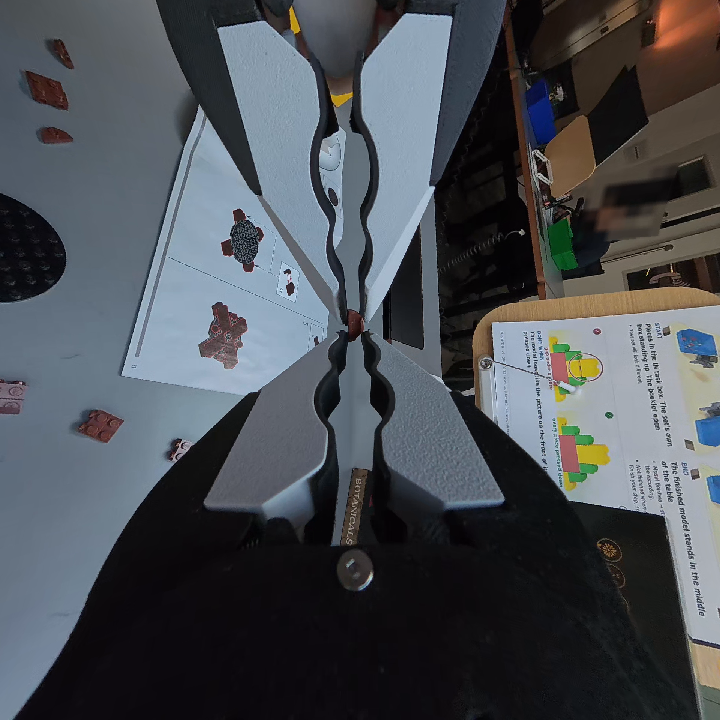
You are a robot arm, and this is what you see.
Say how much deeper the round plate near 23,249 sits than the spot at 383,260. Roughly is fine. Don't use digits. Six centimetres
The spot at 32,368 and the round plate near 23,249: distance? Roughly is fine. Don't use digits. Seven centimetres
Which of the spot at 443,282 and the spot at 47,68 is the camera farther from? The spot at 443,282
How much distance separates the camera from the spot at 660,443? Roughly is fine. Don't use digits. Twenty-eight centimetres
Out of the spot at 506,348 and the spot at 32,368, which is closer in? The spot at 32,368
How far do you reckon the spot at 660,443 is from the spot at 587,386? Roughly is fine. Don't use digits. Seven centimetres
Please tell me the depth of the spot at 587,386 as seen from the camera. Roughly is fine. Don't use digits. Thirty-one centimetres
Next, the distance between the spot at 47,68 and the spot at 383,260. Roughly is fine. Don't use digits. Twenty-seven centimetres
